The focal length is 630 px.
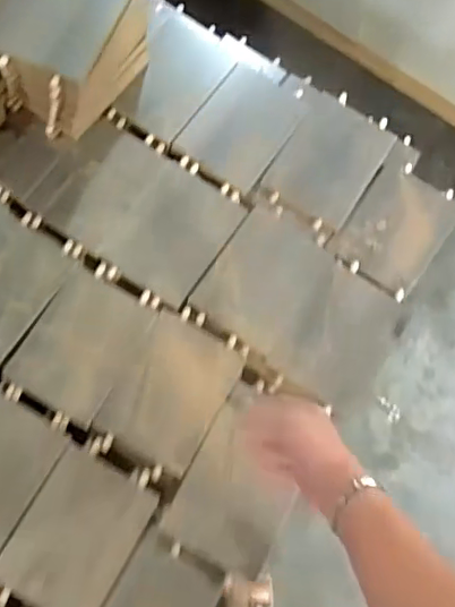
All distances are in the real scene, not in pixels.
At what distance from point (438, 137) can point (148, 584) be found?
1145 millimetres

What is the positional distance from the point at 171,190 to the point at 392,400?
0.741 metres

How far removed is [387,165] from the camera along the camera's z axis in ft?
2.732

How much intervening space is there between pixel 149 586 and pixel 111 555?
0.053 meters

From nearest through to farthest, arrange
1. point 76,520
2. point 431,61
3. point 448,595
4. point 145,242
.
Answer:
1. point 448,595
2. point 76,520
3. point 145,242
4. point 431,61

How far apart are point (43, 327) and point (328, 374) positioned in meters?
0.338

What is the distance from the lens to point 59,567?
2.225 ft

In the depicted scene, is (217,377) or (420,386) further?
(420,386)

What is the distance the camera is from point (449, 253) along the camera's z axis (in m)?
1.352

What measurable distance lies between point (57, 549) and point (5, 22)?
1.941 feet

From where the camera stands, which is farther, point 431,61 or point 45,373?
point 431,61

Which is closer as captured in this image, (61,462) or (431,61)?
(61,462)

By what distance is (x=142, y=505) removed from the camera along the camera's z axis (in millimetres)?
708

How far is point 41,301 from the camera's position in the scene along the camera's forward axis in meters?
0.738

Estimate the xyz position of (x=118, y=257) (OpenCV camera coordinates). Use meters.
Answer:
(-0.135, -0.057, 0.769)

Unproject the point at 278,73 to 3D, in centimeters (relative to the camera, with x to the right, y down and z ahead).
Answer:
(7.9, -35.7, 96.8)

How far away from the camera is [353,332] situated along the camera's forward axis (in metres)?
0.764

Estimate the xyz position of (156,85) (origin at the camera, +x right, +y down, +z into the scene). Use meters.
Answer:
(-0.102, -0.315, 0.894)

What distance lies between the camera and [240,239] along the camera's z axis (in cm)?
79.1

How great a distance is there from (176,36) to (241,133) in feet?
0.795

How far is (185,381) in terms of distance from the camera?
0.736 metres

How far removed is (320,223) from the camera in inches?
31.26

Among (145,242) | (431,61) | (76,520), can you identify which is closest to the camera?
(76,520)
